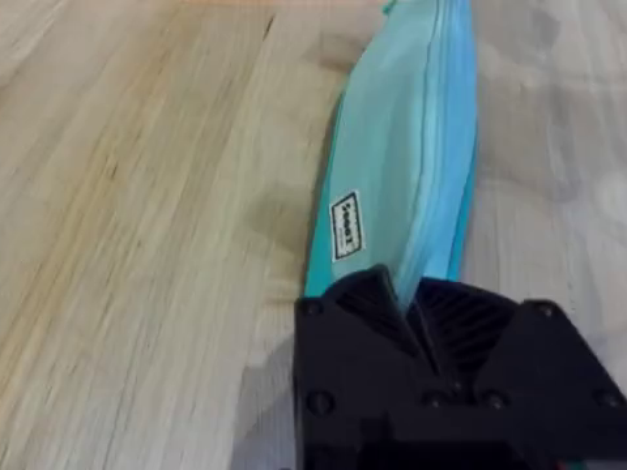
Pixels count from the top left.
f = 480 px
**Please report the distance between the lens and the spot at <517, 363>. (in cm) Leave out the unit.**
11.3

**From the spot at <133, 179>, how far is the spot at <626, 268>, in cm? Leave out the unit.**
31.8

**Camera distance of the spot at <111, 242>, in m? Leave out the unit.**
0.248

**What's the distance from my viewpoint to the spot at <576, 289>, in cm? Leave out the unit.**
30.6

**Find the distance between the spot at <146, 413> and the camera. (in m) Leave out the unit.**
0.212

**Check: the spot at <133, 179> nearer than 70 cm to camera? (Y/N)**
Y

